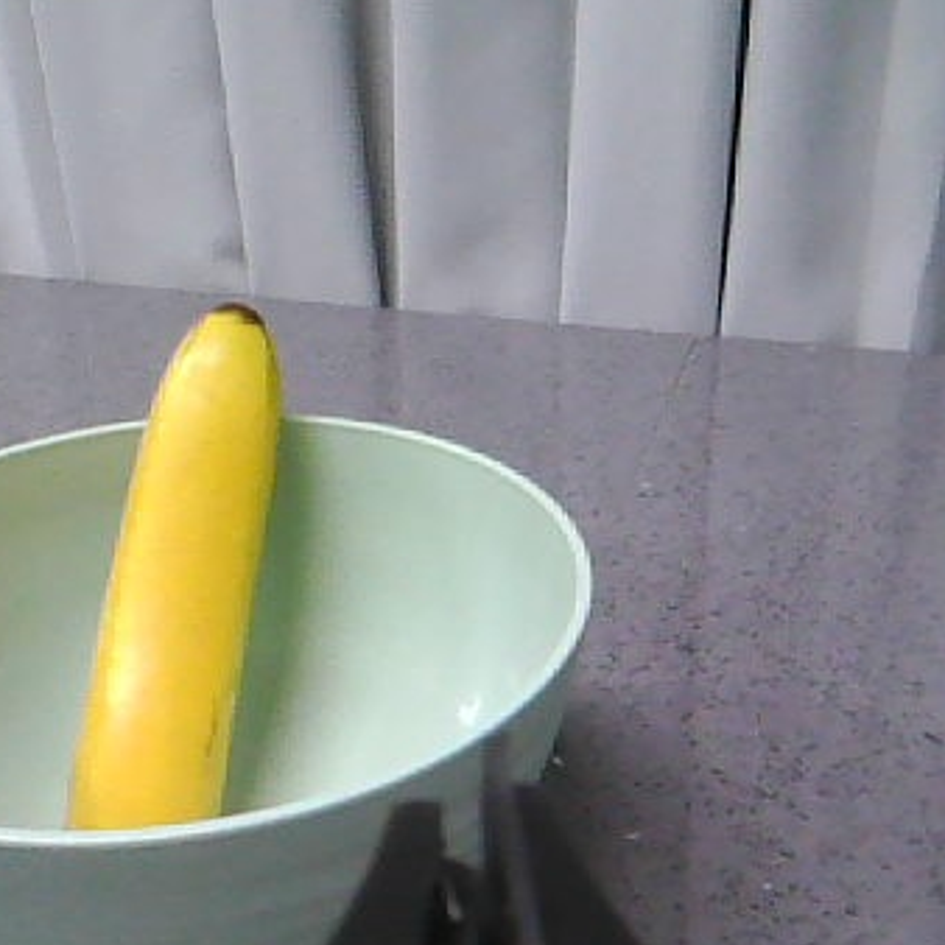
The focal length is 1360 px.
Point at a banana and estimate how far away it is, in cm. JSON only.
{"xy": [155, 745], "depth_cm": 34.7}
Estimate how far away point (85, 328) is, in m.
0.792
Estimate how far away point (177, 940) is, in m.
0.266
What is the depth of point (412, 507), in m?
0.402
